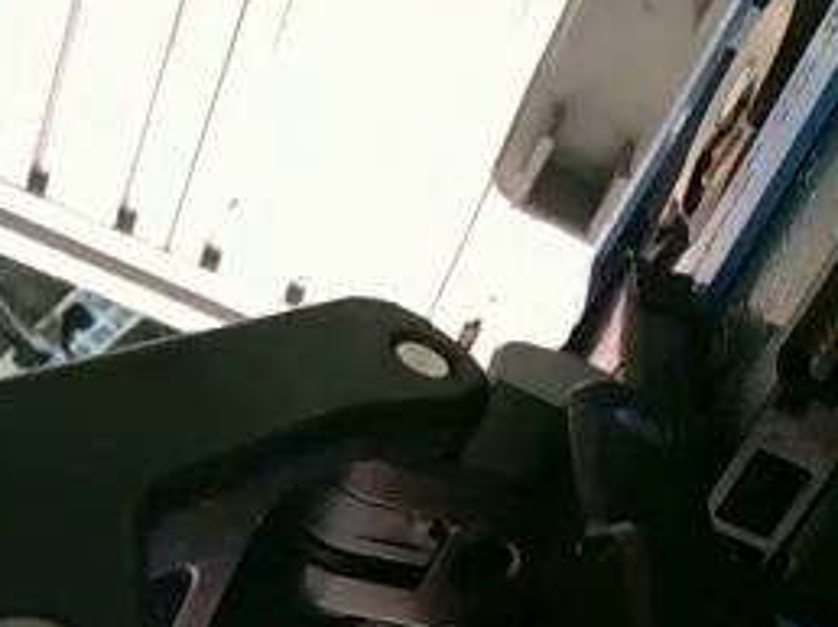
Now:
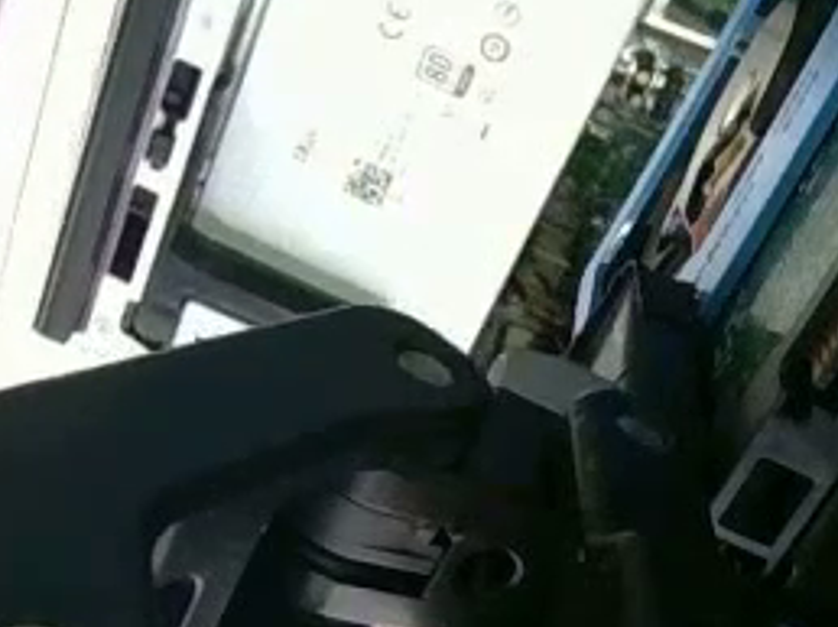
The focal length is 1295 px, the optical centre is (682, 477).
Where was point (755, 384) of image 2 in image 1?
moved
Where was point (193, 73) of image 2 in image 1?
out of view
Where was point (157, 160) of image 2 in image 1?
out of view
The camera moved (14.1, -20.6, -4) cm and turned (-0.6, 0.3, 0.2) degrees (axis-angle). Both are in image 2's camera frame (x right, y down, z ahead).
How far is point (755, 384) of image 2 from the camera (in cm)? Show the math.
Same point in image 1: it moved, so can't triangulate
Depth by eye ≈ 12.9 cm
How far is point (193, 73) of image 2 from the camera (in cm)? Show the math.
Same point in image 1: out of view, so can't triangulate
Depth by eye ≈ 29.0 cm
